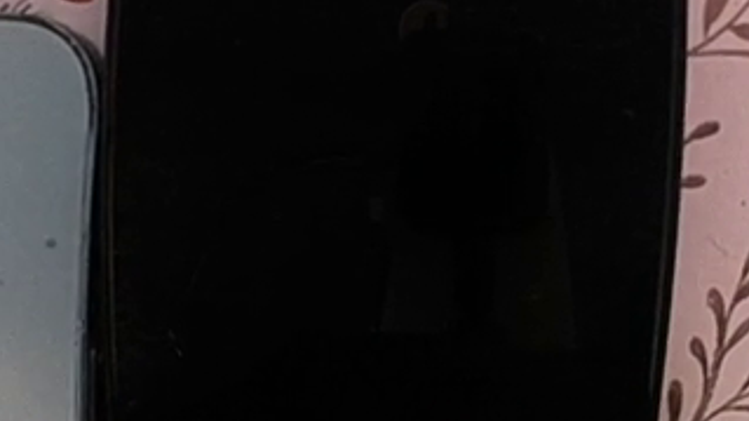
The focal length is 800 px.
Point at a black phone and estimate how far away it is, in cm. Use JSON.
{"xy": [395, 43], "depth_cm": 9.3}
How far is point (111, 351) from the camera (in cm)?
9.3
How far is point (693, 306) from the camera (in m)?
0.101
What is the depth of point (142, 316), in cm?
9.3
